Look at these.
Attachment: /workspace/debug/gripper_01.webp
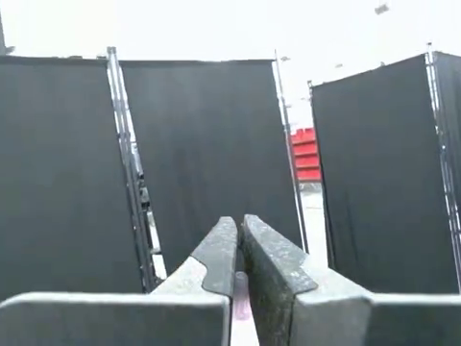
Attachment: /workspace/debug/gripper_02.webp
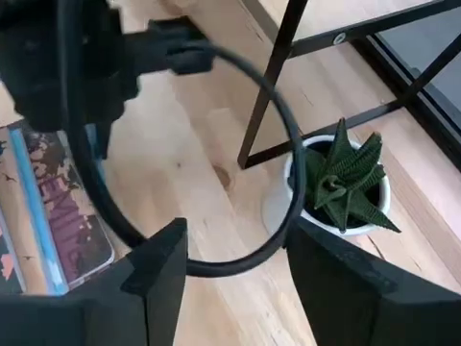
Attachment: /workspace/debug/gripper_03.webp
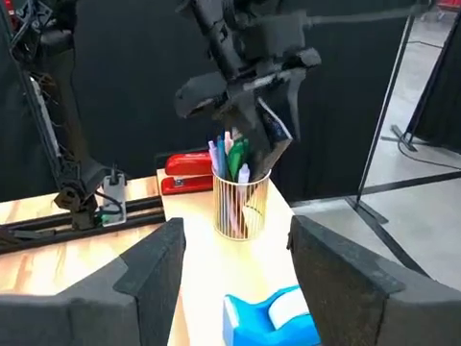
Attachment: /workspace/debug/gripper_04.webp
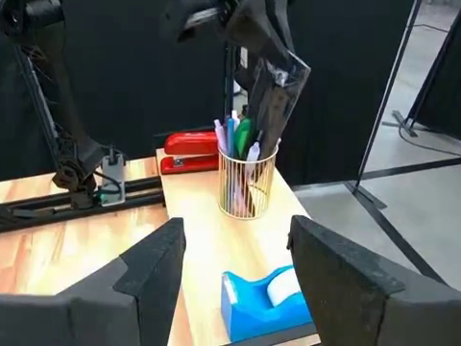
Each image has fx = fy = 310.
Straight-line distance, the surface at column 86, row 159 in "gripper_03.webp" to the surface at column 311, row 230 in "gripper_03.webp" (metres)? 0.56 m
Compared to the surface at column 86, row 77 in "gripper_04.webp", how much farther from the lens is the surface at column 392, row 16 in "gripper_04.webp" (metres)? 0.25 m
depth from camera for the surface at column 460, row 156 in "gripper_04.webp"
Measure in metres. 2.39 m
